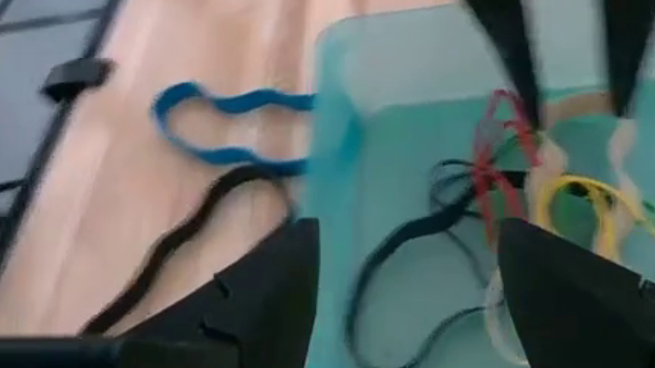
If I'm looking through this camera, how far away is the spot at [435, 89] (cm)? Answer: 29.4 centimetres
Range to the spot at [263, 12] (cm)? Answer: 39.2 centimetres
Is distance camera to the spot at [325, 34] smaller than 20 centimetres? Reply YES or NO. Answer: NO
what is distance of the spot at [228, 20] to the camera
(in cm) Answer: 39.8 centimetres
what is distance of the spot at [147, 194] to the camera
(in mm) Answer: 323 millimetres
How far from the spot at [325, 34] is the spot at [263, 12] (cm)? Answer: 15.0 centimetres
